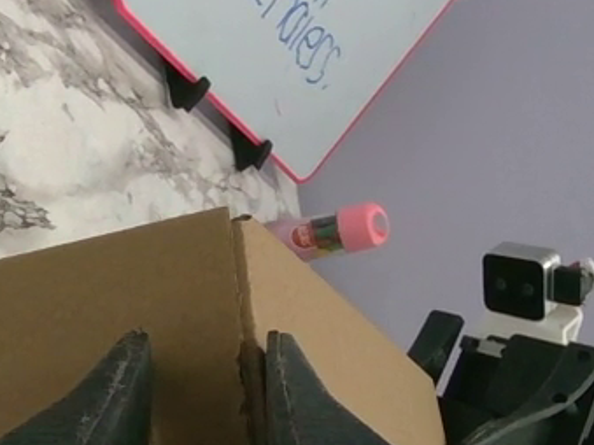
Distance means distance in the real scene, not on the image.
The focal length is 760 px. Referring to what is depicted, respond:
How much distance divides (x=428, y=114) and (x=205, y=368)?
0.87 m

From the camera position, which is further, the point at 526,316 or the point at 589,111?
the point at 589,111

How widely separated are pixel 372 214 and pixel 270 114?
140 mm

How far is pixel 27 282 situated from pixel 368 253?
81.8 cm

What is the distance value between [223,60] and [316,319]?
1.537 feet

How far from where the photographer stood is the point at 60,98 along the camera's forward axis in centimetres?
45.3

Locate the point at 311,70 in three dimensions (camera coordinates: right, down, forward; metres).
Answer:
(0.012, -0.145, 0.743)

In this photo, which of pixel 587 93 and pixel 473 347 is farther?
pixel 587 93

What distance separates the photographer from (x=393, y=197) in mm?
973

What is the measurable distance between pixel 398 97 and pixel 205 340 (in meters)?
0.88

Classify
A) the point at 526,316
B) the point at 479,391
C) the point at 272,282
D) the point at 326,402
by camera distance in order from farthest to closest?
the point at 526,316, the point at 479,391, the point at 272,282, the point at 326,402

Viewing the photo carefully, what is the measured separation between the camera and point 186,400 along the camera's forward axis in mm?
146

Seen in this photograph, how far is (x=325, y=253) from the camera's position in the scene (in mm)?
707

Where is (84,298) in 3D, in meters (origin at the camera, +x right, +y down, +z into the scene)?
(-0.046, 0.016, 0.160)

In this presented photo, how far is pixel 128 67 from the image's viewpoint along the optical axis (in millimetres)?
557

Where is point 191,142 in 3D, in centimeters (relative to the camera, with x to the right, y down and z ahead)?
(-9.2, -6.8, 65.4)

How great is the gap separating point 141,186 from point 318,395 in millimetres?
446

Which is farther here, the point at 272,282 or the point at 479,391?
the point at 479,391

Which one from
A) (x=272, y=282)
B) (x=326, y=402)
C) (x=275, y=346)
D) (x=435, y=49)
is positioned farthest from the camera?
(x=435, y=49)

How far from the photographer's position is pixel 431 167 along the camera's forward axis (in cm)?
96.6

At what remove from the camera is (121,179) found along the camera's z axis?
51.0cm

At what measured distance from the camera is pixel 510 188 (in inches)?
36.70

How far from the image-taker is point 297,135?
792mm
